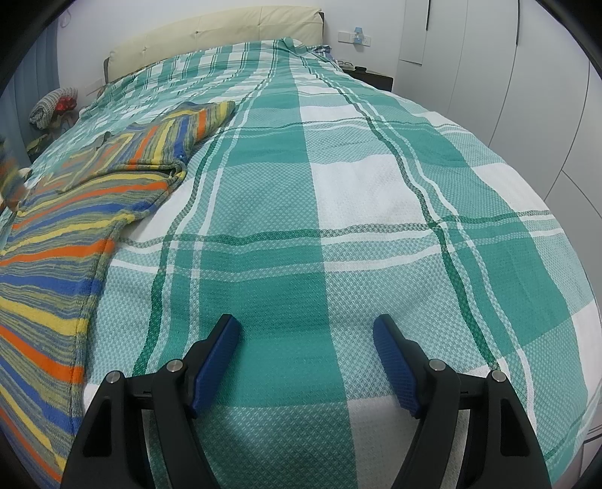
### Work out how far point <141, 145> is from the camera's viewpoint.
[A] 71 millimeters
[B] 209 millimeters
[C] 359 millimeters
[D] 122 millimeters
[B] 209 millimeters

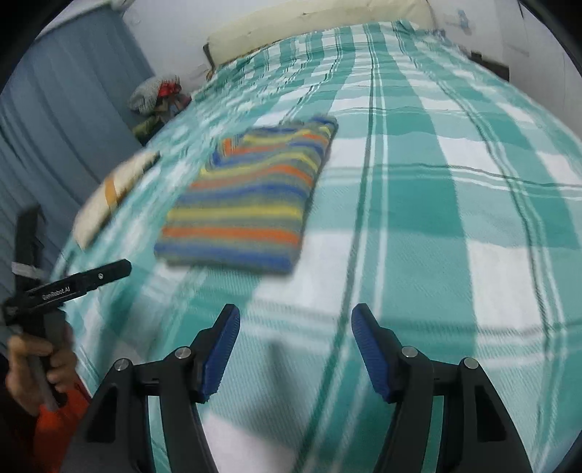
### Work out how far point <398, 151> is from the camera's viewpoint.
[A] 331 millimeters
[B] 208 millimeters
[B] 208 millimeters

